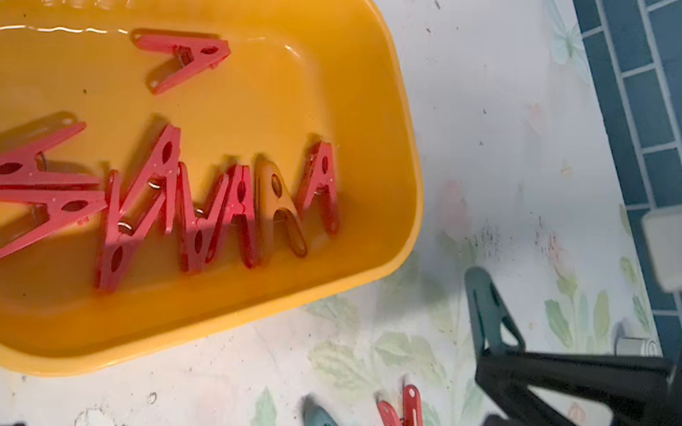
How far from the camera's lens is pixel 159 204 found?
0.239 m

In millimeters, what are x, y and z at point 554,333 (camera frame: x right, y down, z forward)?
(190, 100, 503)

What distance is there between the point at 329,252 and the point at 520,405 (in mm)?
119

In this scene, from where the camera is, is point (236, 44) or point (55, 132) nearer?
point (55, 132)

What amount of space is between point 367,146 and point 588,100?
17.08 inches

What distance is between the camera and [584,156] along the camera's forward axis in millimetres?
599

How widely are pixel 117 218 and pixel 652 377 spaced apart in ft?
0.811

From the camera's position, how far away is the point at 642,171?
0.659 meters

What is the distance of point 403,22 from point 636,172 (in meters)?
0.409

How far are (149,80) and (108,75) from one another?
2.3 centimetres

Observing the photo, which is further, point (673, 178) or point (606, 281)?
point (673, 178)

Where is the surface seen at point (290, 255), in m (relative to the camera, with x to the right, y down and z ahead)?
(-0.033, 0.024, 0.294)

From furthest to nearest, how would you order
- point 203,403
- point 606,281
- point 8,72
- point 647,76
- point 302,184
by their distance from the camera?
point 647,76, point 606,281, point 302,184, point 203,403, point 8,72

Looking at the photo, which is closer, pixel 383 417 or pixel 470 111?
pixel 383 417

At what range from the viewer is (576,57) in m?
0.623

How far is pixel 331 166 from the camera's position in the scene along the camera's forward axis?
0.315m

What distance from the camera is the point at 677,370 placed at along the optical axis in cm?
24.3

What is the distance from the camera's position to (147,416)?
237 millimetres

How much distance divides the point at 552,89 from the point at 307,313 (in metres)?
0.407

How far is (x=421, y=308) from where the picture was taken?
0.380m

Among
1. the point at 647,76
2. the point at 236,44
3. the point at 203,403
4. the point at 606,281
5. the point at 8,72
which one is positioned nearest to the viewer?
the point at 8,72

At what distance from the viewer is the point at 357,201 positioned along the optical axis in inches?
12.41

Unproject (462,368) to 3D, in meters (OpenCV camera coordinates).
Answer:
(0.087, 0.109, 0.406)
